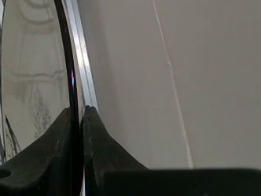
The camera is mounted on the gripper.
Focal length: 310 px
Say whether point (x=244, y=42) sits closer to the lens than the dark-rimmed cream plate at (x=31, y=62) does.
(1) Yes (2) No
2
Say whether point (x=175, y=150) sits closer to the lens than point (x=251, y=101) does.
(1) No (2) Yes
1
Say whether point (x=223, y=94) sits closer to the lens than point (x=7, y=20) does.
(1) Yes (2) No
2
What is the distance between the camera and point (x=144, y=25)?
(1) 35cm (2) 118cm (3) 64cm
1
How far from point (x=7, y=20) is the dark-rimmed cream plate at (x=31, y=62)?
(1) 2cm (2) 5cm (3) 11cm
2
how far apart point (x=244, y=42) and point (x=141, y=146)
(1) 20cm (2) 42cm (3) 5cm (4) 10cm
1
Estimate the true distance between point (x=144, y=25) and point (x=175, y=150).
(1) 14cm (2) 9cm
1
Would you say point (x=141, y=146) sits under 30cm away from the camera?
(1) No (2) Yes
1
